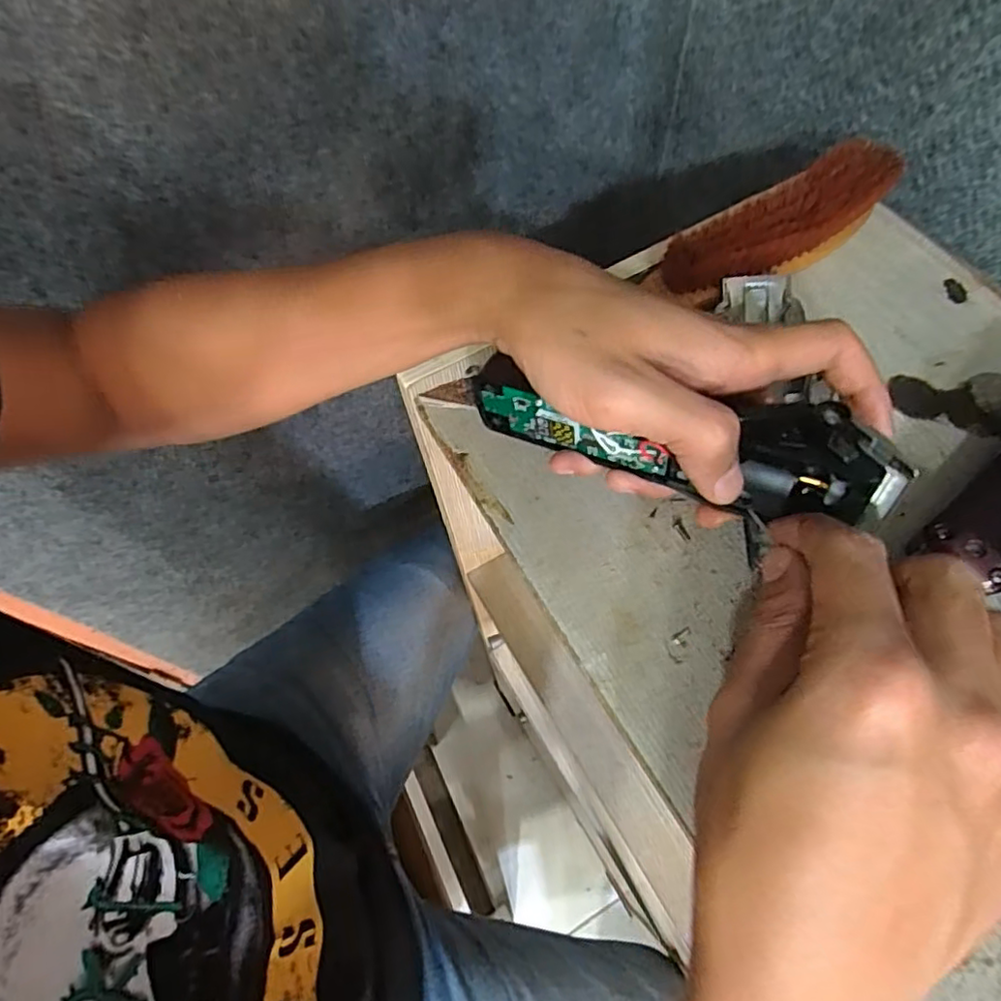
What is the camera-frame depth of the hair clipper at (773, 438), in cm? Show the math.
Edges: (479, 413), (916, 474)
True size across the line of sight ≈ 17.7 cm
Size in pixels = √((916 - 479)² + (474 - 413)²) = 441 px
Focal length ≈ 620 px
Distance from the camera = focal length × true size / size in pixels = 620 × 17.7 / 441 = 24.9 cm
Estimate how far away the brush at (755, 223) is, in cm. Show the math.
Edges: (659, 294), (903, 158)
True size across the line of sight ≈ 15.0 cm
Size in pixels = √((903 - 659)² + (294 - 158)²) = 279 px
Distance from the camera = focal length × true size / size in pixels = 620 × 15.0 / 279 = 33.3 cm
